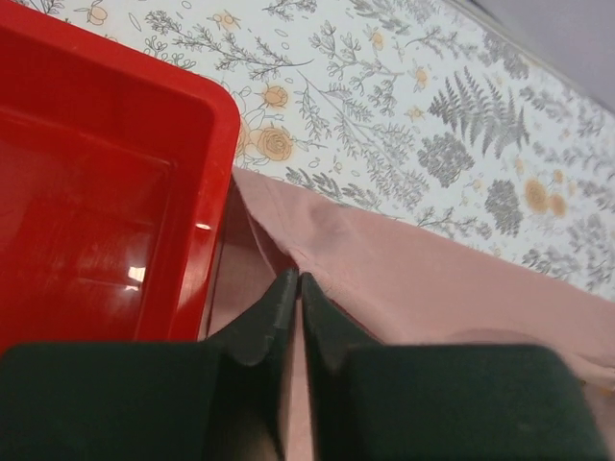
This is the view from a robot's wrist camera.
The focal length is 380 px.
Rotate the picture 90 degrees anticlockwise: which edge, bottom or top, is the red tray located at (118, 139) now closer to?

Bottom

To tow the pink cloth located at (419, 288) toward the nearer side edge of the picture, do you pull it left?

No

